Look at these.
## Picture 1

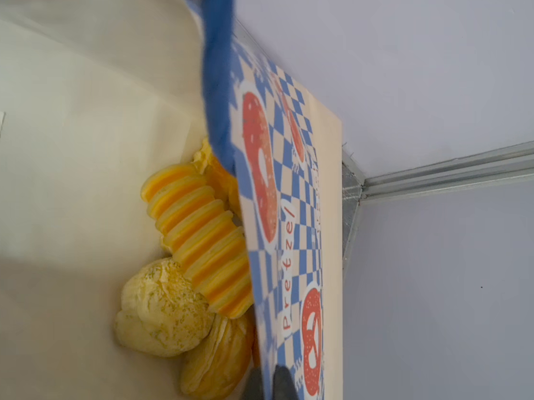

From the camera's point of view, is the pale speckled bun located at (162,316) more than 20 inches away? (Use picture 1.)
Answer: No
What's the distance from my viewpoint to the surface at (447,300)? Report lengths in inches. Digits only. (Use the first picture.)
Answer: 18
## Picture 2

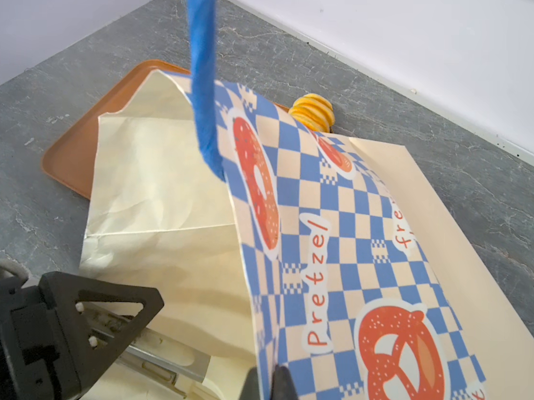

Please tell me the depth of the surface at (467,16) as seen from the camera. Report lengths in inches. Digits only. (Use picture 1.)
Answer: 15
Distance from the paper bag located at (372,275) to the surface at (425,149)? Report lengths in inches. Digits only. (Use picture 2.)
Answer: 15
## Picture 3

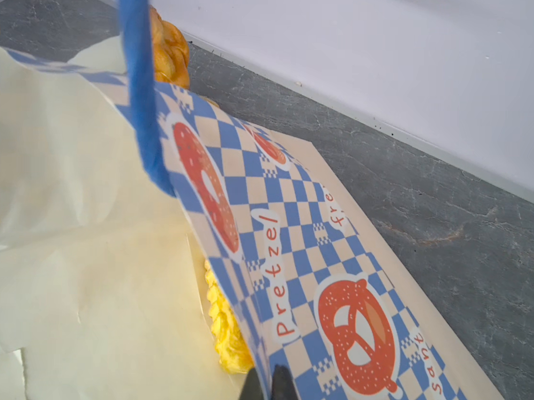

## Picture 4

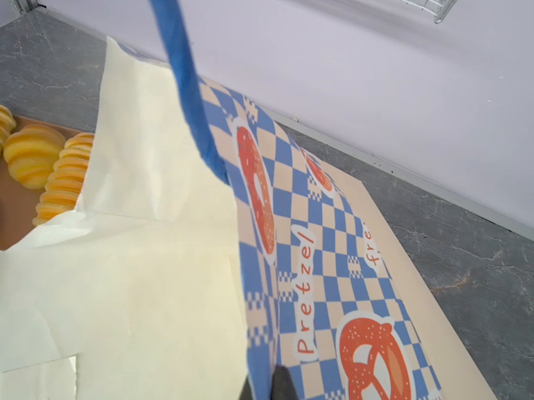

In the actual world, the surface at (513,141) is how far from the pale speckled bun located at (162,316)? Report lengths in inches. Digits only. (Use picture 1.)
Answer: 21
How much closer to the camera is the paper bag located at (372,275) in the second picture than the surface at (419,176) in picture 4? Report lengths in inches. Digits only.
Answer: 14
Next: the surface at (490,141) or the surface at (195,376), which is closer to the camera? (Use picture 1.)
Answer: surface at (195,376)
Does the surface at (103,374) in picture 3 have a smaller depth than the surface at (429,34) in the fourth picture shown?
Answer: Yes
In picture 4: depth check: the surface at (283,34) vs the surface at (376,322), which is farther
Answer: surface at (283,34)
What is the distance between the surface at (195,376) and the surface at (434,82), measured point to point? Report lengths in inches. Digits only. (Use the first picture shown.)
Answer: 18
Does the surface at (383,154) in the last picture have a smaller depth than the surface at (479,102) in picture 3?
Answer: No
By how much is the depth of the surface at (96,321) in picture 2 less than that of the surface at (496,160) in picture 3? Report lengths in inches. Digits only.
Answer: 12
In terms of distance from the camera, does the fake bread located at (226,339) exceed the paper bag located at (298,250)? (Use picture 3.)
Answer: Yes
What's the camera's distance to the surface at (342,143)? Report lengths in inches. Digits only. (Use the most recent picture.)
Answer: 21
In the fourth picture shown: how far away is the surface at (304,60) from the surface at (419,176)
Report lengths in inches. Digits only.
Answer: 10
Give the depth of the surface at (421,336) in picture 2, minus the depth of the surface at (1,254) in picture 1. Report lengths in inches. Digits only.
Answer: -3
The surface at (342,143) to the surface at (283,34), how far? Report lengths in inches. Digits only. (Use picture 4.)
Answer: 7
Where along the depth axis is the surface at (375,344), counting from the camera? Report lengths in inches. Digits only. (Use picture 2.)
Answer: 6
